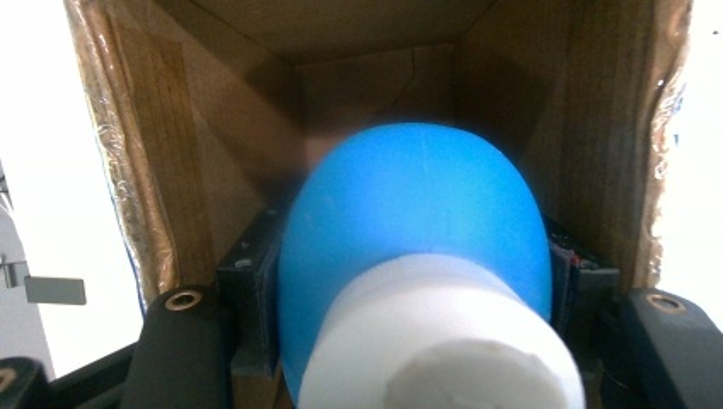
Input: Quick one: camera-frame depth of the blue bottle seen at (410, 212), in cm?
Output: Roughly 7cm.
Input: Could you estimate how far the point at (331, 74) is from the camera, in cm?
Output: Roughly 22cm.
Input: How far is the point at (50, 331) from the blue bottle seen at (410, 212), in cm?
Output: Roughly 34cm.
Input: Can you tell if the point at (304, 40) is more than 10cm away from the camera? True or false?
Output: True.
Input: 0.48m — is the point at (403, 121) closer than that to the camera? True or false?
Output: True.
